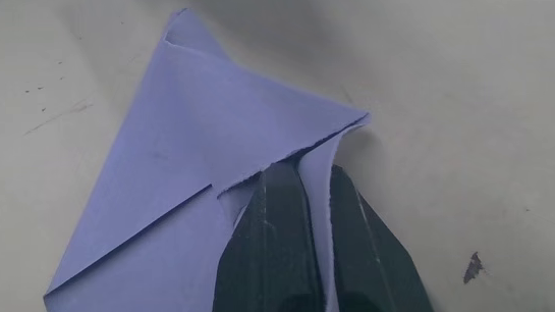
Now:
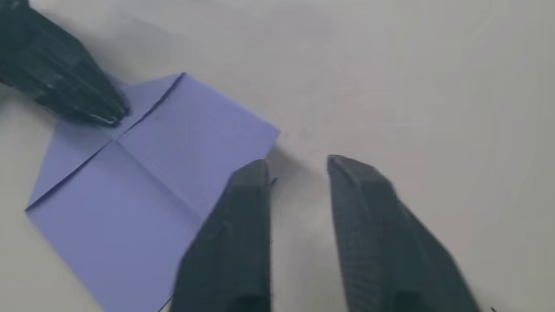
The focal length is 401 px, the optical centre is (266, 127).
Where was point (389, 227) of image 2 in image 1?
on the gripper
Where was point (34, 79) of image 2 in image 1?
moved
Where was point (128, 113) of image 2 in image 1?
moved
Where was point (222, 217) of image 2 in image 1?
on the gripper
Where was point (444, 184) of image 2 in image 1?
out of view
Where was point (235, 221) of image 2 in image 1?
on the gripper
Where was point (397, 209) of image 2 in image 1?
on the gripper
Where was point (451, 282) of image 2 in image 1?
on the gripper
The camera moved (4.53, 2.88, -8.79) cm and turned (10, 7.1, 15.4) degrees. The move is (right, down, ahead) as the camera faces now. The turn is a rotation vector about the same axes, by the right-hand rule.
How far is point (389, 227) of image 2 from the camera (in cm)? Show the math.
Match in image 1: it moves with the camera, so can't triangulate
Estimated depth ~ 6.8 cm
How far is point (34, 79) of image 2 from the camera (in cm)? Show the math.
Match in image 1: it moved, so can't triangulate
Estimated depth ~ 16.9 cm
